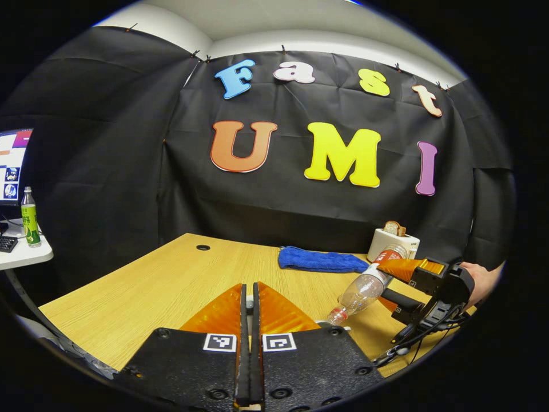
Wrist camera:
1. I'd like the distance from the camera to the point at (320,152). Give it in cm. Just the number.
74.5
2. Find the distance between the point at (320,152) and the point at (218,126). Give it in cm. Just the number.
50.2
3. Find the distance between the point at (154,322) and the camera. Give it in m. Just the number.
0.194
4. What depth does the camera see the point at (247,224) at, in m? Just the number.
0.766
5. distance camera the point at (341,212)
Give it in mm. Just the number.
726
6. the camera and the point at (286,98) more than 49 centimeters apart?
yes
